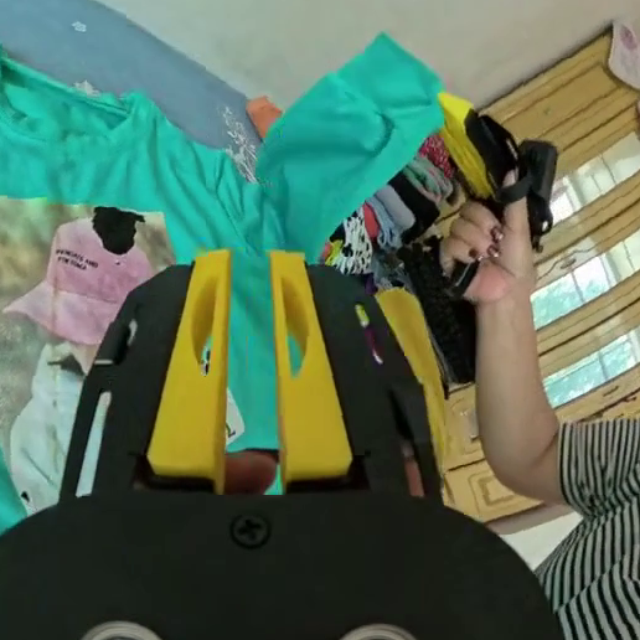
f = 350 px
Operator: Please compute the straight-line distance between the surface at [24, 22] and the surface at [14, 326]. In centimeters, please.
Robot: 47.6 cm
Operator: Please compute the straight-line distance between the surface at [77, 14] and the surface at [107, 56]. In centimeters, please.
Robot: 12.6 cm
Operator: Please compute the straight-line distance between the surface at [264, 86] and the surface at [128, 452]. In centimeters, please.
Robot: 115.9 cm
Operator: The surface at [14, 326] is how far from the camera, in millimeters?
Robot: 197 mm
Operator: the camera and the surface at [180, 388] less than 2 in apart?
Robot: No
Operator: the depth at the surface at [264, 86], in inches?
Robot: 36.6 in
